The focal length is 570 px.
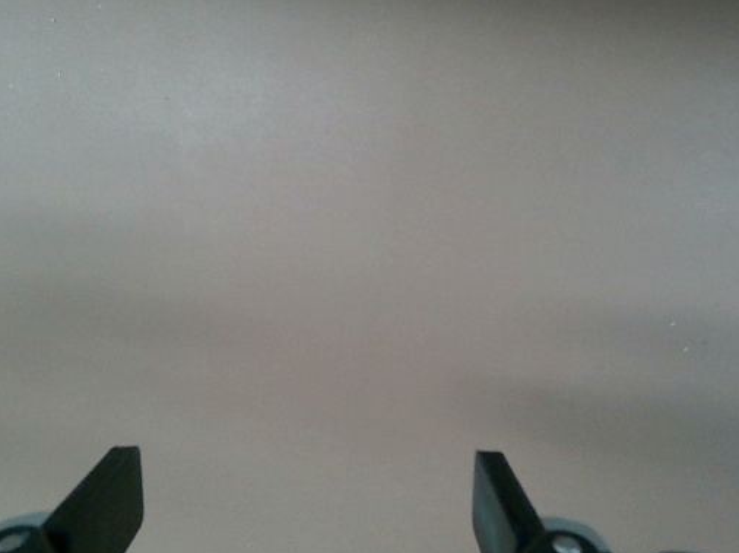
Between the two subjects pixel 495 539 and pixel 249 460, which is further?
pixel 249 460

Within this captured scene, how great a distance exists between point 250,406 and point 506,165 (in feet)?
1.031

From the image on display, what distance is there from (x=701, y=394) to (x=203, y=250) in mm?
441

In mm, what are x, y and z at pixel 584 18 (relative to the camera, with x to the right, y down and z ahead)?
(169, -203, 441)

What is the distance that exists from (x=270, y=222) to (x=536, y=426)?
0.955 feet

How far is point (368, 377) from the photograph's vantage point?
19.97 inches

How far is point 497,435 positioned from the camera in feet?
1.635

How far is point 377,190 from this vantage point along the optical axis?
1.584 feet

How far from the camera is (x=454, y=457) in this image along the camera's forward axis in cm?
50.7

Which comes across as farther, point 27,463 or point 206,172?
point 27,463

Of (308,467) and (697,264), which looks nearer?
(697,264)

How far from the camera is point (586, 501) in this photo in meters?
0.495

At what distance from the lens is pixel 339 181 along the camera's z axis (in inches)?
19.14

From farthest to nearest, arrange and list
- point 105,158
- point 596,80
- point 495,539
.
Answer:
point 105,158
point 596,80
point 495,539

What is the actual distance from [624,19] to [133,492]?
46.7 centimetres

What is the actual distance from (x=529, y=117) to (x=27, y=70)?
460 millimetres

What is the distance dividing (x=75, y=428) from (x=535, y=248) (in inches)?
18.65

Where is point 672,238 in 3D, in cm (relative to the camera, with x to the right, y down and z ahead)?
(24.1, -3.1, 45.6)

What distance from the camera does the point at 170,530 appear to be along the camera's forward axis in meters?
0.558

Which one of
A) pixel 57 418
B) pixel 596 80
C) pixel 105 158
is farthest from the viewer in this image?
pixel 57 418

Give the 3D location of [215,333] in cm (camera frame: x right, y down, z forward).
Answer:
(-14.3, 5.3, 52.2)

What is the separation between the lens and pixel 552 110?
1.490 feet

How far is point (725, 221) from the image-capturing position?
1.472 feet
